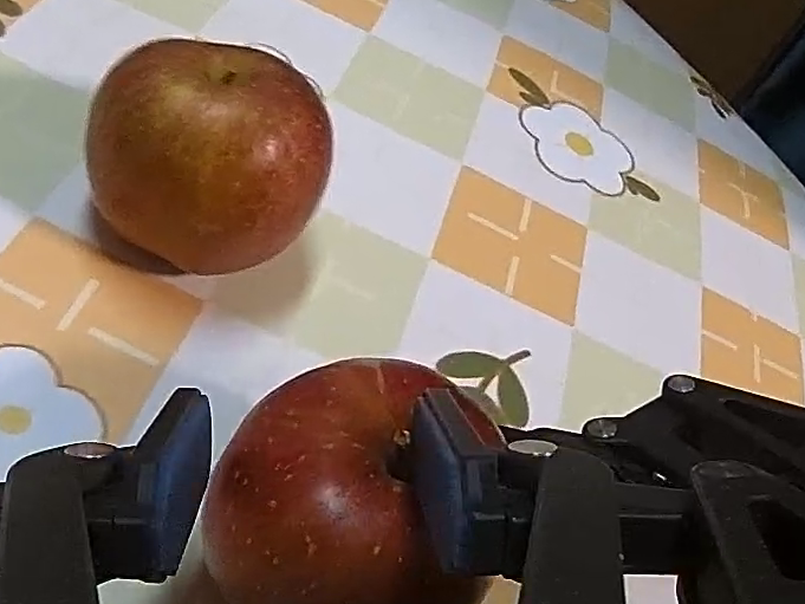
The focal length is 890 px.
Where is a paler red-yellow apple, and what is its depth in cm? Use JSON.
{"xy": [209, 157], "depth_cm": 21.2}
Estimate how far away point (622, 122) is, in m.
0.395
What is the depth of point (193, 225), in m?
0.218
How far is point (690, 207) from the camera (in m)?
0.367
